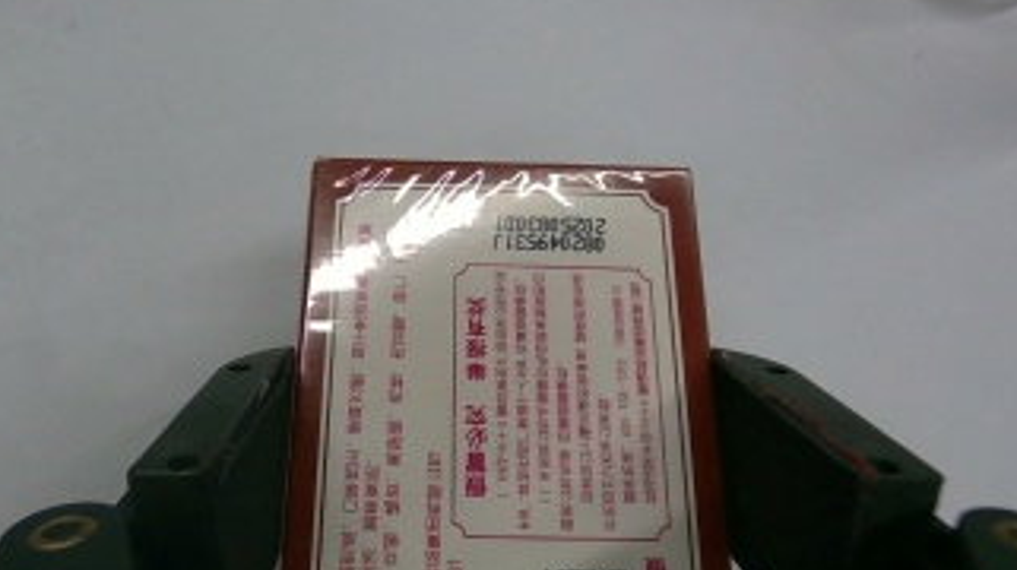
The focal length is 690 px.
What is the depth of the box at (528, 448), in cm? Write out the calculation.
Real span ~ 5.3 cm
Edges: (296, 448), (714, 448)
Span in pixels = 714 - 296 = 418 px
Distance from the camera = focal length * real span / span in pixels = 690 * 5.3 / 418 = 8.7 cm
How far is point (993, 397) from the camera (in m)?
0.133
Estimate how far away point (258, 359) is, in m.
0.090
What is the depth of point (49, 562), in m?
0.061
